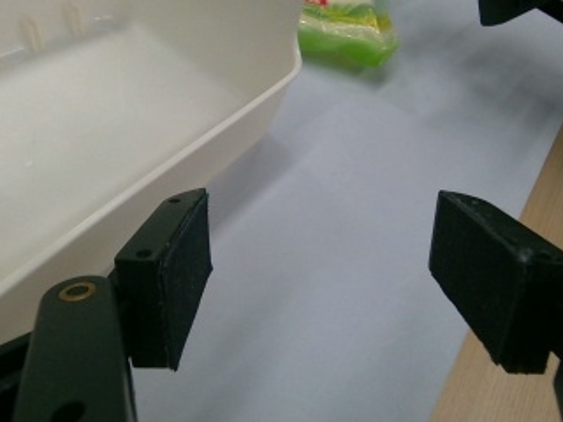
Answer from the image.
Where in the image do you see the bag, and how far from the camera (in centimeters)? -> [347, 30], 27.4 cm
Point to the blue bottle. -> Blue bottle not visible
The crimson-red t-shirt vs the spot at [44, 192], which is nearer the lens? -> Not in view
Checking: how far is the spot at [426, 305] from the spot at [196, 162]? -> 13.1 cm
